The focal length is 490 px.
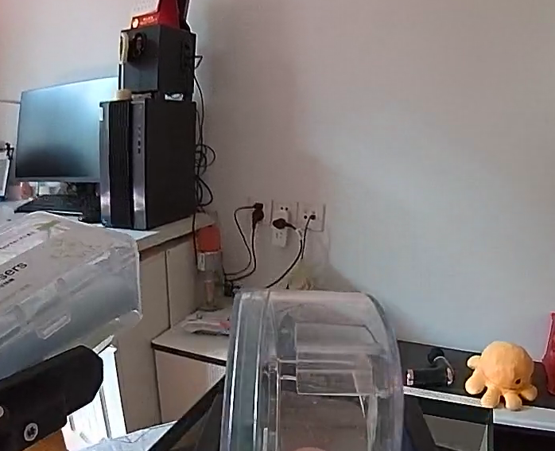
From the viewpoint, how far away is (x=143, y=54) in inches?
51.55

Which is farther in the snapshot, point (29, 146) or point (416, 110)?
point (29, 146)

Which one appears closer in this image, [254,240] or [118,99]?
[118,99]

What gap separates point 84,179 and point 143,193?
0.419 meters

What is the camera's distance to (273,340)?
9.8 cm

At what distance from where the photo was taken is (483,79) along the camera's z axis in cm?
125.9

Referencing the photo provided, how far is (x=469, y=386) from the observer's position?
1117mm

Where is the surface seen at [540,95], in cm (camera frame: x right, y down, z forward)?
(72.4, -38.8, 120.4)

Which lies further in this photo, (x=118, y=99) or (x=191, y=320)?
(x=191, y=320)

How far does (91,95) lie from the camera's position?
154.7 cm

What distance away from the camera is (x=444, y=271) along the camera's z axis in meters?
1.370

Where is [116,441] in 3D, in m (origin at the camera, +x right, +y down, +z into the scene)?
(-0.169, 0.215, 0.449)

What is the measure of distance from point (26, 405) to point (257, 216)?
1444 millimetres

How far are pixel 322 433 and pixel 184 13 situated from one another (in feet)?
4.982

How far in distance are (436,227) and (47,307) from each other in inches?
52.68

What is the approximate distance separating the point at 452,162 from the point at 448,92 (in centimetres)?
20.3

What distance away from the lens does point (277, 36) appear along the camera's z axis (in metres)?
1.456

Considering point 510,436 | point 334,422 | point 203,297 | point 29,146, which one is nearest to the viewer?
point 334,422

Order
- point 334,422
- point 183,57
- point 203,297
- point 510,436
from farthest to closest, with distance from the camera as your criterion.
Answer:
point 203,297 → point 183,57 → point 510,436 → point 334,422

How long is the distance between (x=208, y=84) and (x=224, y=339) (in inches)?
32.10

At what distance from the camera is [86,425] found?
128.8 cm

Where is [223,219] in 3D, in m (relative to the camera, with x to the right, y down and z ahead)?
(-0.178, -0.022, 1.598)

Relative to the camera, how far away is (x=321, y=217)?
1.488 metres
